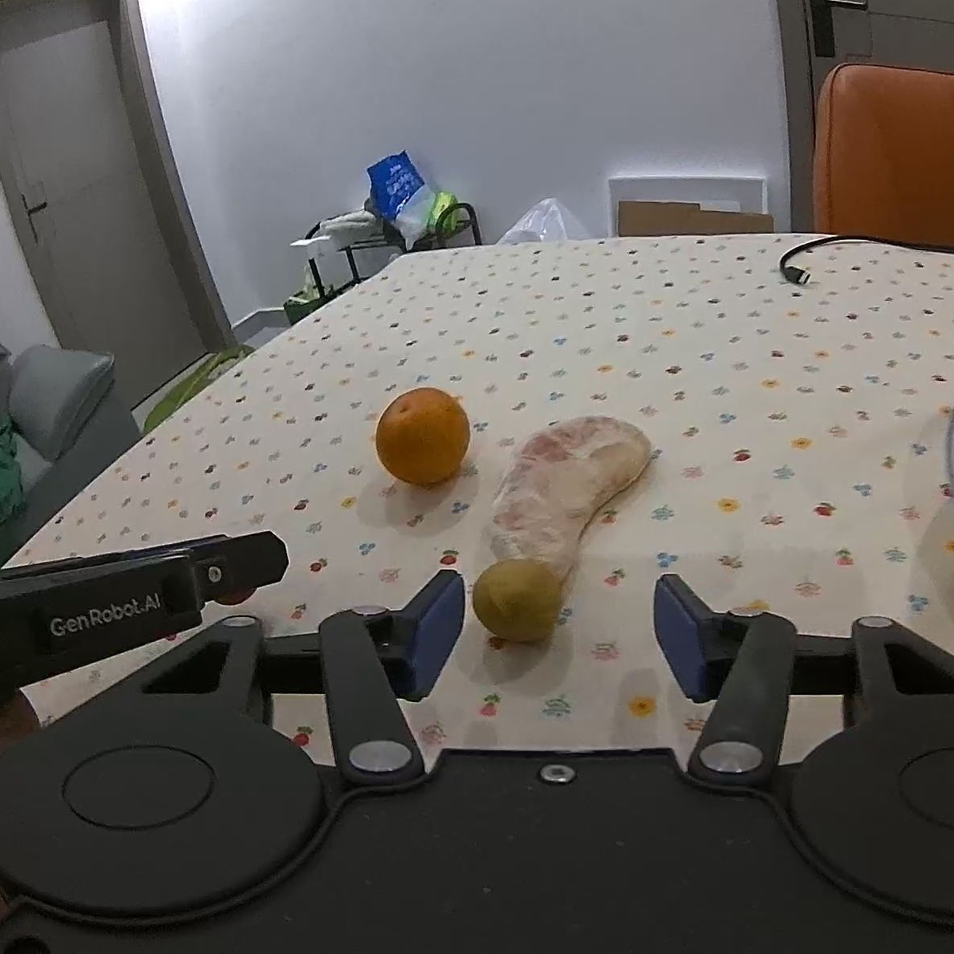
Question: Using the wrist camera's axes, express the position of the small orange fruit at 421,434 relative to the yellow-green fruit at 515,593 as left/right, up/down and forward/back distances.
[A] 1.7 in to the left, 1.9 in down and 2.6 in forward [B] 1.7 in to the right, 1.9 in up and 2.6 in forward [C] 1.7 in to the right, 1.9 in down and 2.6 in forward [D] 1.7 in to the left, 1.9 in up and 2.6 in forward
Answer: D

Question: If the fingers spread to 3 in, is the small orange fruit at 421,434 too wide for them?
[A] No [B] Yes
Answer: A

